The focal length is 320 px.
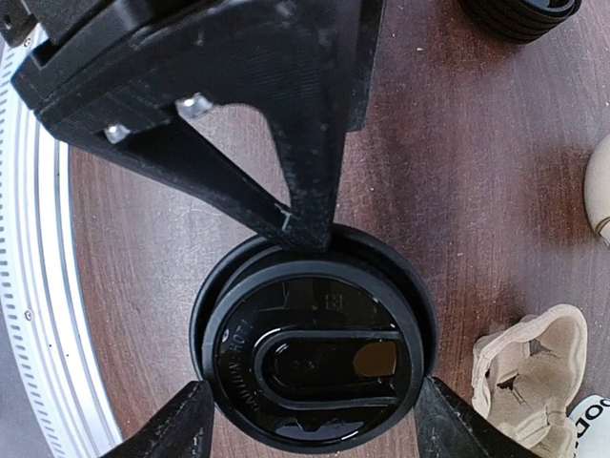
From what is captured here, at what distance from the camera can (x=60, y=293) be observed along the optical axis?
22.0cm

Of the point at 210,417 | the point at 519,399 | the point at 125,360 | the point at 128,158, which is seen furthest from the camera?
the point at 125,360

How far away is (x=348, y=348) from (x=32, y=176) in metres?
0.300

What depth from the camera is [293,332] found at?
9.4cm

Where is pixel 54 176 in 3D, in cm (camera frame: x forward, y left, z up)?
(21.6, 21.9, 4.3)

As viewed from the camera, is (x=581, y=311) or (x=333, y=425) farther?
(x=581, y=311)

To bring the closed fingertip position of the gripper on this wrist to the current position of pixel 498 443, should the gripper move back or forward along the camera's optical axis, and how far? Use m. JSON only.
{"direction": "back", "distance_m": 0.039}

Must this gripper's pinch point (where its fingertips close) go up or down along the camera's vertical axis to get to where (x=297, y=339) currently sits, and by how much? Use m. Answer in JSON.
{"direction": "up", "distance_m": 0.020}

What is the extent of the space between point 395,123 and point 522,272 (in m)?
0.149

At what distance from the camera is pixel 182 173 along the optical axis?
0.070m

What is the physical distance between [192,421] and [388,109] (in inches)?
8.17

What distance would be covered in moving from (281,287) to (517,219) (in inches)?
7.89

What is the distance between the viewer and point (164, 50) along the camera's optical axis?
0.106 ft

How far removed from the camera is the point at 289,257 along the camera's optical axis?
0.094 meters

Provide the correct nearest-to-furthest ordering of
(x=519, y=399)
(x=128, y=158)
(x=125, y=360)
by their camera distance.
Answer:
(x=128, y=158), (x=519, y=399), (x=125, y=360)

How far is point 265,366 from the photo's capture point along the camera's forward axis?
96 millimetres

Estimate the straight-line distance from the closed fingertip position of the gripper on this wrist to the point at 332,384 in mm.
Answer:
9

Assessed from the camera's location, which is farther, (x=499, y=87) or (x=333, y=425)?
(x=499, y=87)

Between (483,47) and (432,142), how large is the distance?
0.098 m

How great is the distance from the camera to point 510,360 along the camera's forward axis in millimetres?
209

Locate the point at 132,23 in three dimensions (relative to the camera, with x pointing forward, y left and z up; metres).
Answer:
(0.030, 0.021, 0.024)

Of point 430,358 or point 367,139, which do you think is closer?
point 430,358

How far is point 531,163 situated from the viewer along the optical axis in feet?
0.674

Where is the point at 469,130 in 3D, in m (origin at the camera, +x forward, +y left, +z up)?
(0.206, -0.115, 0.069)

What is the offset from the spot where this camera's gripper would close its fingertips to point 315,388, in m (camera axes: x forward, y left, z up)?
(0.007, 0.000, 0.001)

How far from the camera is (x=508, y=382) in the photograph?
0.208 metres

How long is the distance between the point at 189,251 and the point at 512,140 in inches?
9.87
